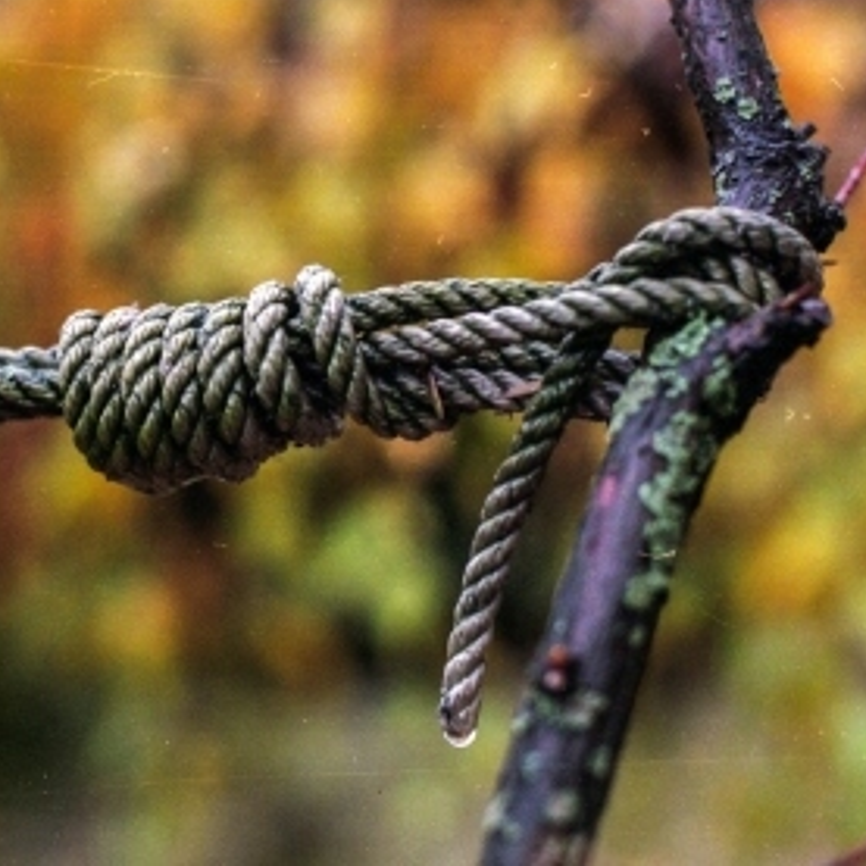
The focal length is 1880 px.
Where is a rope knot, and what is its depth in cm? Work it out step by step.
Position in the image: (214, 382)
Endpoints: (64, 411), (357, 354)
Size in pixels = sqrt((357 - 64)**2 + (411 - 354)**2) = 298 px
Real size ~ 5.0 cm
Distance from the camera = focal length * real size / size in pixels = 1880 * 5.0 / 298 = 31.5 cm
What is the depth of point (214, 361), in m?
0.311
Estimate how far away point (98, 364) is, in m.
0.319
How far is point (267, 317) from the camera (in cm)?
30.9
